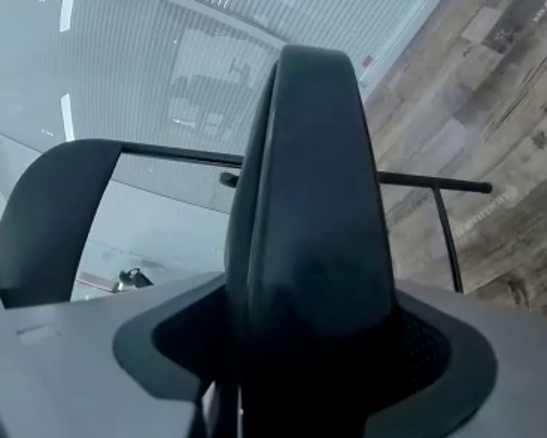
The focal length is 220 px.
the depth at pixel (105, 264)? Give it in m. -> The depth is 2.57 meters.
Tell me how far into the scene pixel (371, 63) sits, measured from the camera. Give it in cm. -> I'd estimate 78 centimeters.
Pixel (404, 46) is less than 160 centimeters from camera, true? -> yes
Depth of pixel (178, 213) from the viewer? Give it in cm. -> Depth: 172 centimeters.
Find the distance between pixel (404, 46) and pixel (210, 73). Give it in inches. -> About 34 inches apart.
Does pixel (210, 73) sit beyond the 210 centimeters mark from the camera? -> no
